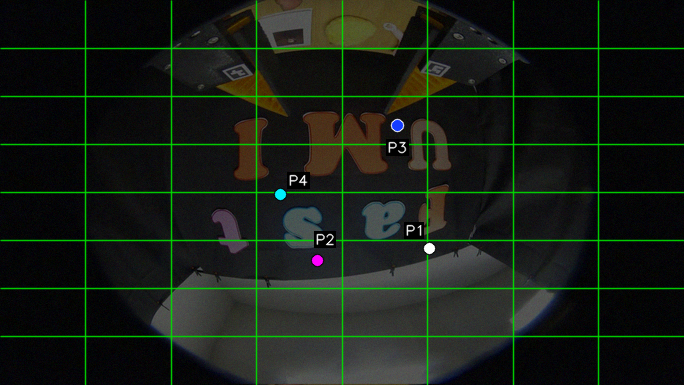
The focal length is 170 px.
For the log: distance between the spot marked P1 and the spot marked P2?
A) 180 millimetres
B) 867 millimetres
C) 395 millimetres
B
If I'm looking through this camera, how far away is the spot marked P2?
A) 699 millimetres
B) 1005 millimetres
B
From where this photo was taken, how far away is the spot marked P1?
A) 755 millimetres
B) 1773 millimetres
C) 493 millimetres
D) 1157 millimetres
D
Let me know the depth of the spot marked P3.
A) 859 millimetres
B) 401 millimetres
A
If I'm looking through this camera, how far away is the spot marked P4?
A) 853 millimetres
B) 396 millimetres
A
